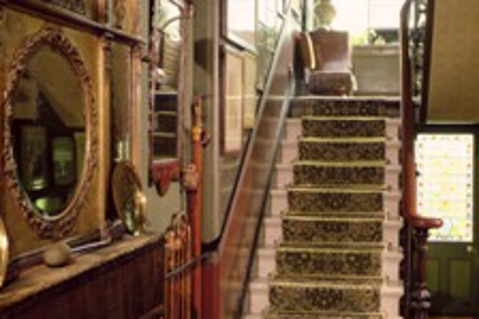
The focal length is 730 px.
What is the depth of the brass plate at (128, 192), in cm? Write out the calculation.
Endpoints: (123, 159), (133, 234)
Actual span ~ 28.2 cm
Apparent span = sqrt((133 - 123)**2 + (234 - 159)**2) = 76 px
Distance = focal length * actual span / apparent span = 730 * 28.2 / 76 = 270.9 cm
